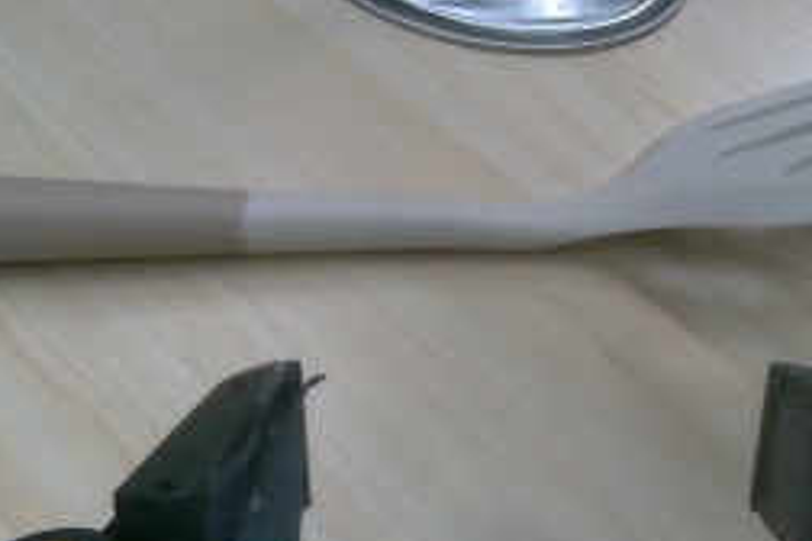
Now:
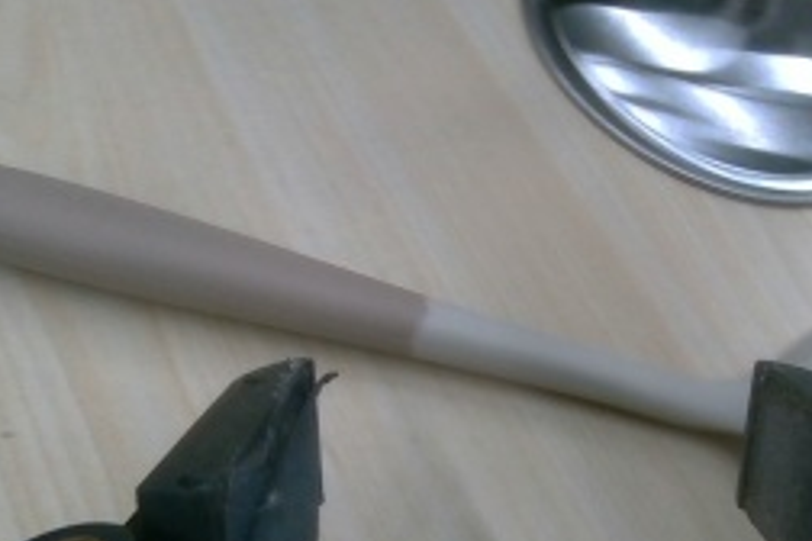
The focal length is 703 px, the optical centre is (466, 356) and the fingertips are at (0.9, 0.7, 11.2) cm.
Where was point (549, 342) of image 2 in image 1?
[384, 206]
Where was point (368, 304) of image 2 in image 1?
[190, 213]
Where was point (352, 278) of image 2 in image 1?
[166, 192]
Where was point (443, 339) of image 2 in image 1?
[274, 228]
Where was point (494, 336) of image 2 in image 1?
[327, 212]
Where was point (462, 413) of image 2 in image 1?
[317, 294]
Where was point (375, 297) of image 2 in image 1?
[195, 205]
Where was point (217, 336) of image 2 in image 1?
[41, 284]
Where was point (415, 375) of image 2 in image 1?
[258, 270]
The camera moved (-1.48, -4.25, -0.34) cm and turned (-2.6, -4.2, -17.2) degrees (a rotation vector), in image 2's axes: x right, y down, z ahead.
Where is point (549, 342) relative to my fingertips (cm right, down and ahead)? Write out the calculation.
Same point in image 1: (384, 206)
Lens distortion: small
Without the rotation = (384, 206) rotated by (2.6, 4.2, 17.2) degrees = (488, 163)
Disparity in y = 163 - 342 = -179 px
Pixels from centre = 163 - 356 = -193 px
Depth = (focal length * move down - pixels from centre * move ahead) / disparity = (703 * (-4.25) - (-193) * (-0.34)) / (-179) = (-2987.75 - 65.62) / (-179) = -3053.37 / (-179) = 17.1 cm
Right of the camera = (x - centre x) * depth / focal length = (549 - 466) * 17.1 / 703 = 2.0 cm
Down from the camera = (y - centre y) * depth / focal length = (342 - 356) * 17.1 / 703 = -0.3 cm
From the fingertips = (right, down, depth) - fingertips = (2.0, -0.3, 17.1) - (0.9, 0.7, 11.2) = (1.1, -1.0, 5.9) cm
If I closed now, would that point be between the fingertips? no
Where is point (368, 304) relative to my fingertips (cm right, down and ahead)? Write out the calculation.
Same point in image 1: (190, 213)
Lens distortion: small
Without the rotation = (190, 213) rotated by (2.6, 4.2, 17.2) degrees = (302, 116)
Disparity in y = 116 - 304 = -188 px
Pixels from centre = 116 - 356 = -240 px
Depth = (focal length * move down - pixels from centre * move ahead) / disparity = (703 * (-4.25) - (-240) * (-0.34)) / (-188) = (-2987.75 - 81.6) / (-188) = -3069.35 / (-188) = 16.3 cm
Right of the camera = (x - centre x) * depth / focal length = (368 - 466) * 16.3 / 703 = -2.3 cm
Down from the camera = (y - centre y) * depth / focal length = (304 - 356) * 16.3 / 703 = -1.2 cm
From the fingertips = (right, down, depth) - fingertips = (-2.3, -1.2, 16.3) - (0.9, 0.7, 11.2) = (-3.2, -1.9, 5.1) cm
If I closed now, would that point be between the fingertips? no
